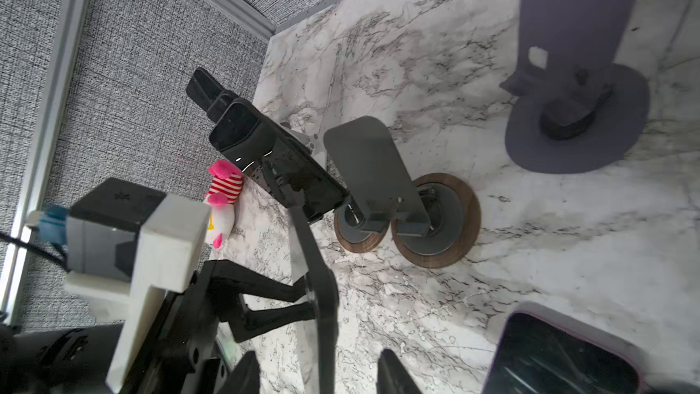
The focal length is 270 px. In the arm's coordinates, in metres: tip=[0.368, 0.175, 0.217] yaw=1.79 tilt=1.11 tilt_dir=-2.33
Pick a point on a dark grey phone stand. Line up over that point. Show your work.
Dark grey phone stand: pixel (367, 163)
Going straight down, the gripper lands at: (495, 340)
Error right in the picture ≈ -0.034 m
Error up in the picture ≈ 0.125 m
Picture right, in the arm's axes = (cos(yaw), sin(yaw)) = (cos(1.79), sin(1.79)) = (-0.217, 0.976)
Picture up, in the arm's axes = (-sin(yaw), cos(yaw)) = (-0.976, -0.217)
Move = error right × picture right + error up × picture up = -0.034 × (-0.217, 0.976) + 0.125 × (-0.976, -0.217) = (-0.115, -0.060) m
New position = tip + move = (0.368, 0.175) + (-0.115, -0.060) = (0.253, 0.115) m
Distance to move = √((-0.115)² + (-0.060)²) = 0.130 m
Lined up to begin with (within 0.02 m)? 0.130 ≥ 0.02, so no
